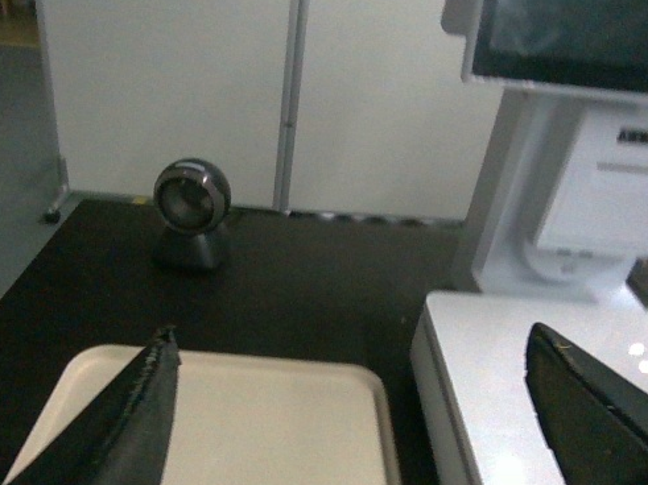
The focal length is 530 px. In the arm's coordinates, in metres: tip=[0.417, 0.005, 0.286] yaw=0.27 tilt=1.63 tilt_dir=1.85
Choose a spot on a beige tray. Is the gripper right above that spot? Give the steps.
Beige tray: at (281, 448)
Spot straight below the gripper: below the image
Offset right in the image ≈ 0.010 m
Offset up in the image ≈ 0.236 m
Image right, in the arm's axes = (cos(yaw), sin(yaw)) = (cos(0.27), sin(0.27)) = (0.964, 0.267)
Image up, in the arm's axes = (-sin(yaw), cos(yaw)) = (-0.267, 0.964)
Move = offset right × image right + offset up × image up = 0.010 × (0.964, 0.267) + 0.236 × (-0.267, 0.964) = (-0.053, 0.230) m
Goal = tip + move = (0.417, 0.005) + (-0.053, 0.230) = (0.364, 0.235) m
Distance to move = √((-0.053)² + 0.230²) = 0.236 m
Lined up (within 0.02 m)? 0.236 ≥ 0.02, so no
